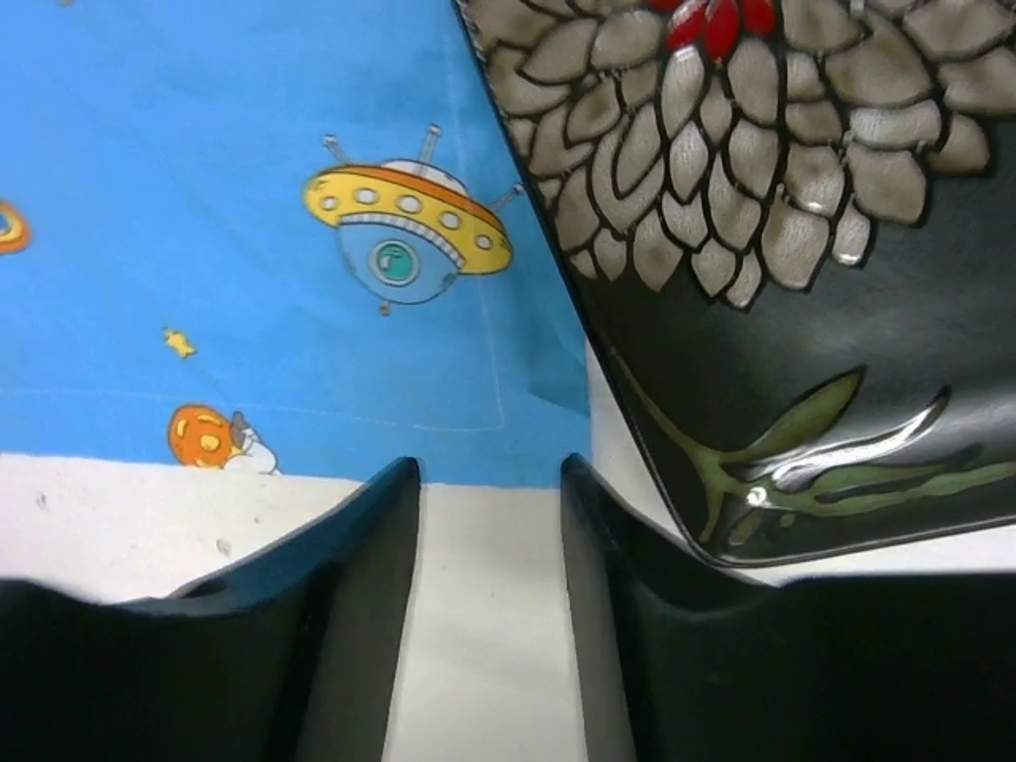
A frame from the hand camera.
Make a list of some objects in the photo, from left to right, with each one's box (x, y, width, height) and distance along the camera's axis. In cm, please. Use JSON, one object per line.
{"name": "blue space-themed cloth", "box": [0, 0, 589, 487], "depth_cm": 18.6}
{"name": "black floral tray", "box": [457, 0, 559, 565], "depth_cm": 15.3}

